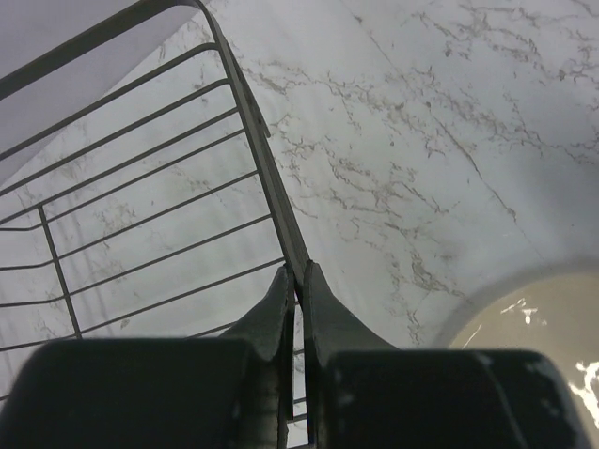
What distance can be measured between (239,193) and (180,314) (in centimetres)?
11.0

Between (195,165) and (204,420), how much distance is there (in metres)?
0.286

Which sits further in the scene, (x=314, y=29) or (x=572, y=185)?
(x=314, y=29)

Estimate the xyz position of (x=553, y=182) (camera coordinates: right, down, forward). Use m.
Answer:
(0.170, -0.028, 0.242)

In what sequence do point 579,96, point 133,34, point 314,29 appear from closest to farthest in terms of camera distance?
point 579,96
point 314,29
point 133,34

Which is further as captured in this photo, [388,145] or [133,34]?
[133,34]

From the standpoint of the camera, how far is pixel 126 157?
0.311 metres

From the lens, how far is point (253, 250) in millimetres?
286

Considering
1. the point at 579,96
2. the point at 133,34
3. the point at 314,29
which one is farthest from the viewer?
the point at 133,34

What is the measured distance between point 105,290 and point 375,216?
0.765 ft

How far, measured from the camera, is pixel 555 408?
30 mm

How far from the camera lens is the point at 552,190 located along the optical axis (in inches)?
9.52

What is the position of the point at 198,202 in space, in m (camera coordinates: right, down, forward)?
(-0.080, -0.018, 0.297)

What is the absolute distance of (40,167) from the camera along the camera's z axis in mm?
328

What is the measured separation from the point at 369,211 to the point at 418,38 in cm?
13.0

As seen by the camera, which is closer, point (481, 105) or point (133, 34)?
point (481, 105)

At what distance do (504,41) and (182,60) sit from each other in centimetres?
24.1

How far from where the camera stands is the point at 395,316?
263mm

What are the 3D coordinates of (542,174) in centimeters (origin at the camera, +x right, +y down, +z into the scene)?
(16.3, -3.4, 24.3)

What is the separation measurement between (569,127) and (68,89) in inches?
15.16

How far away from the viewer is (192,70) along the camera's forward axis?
0.981ft

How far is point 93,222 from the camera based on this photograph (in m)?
0.317

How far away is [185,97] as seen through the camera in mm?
300
